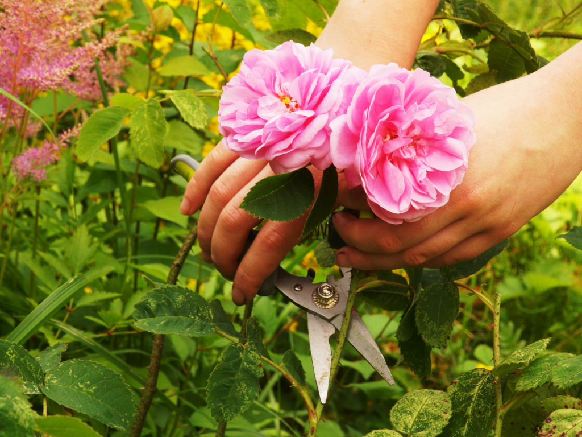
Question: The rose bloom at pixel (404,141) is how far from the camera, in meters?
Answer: 0.376

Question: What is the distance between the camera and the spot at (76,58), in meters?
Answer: 0.569

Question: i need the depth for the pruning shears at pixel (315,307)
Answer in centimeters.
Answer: 49.0

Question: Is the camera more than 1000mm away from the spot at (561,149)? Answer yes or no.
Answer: No.

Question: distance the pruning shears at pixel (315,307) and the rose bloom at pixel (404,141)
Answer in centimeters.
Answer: 15.7

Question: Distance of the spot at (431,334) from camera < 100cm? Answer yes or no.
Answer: Yes.

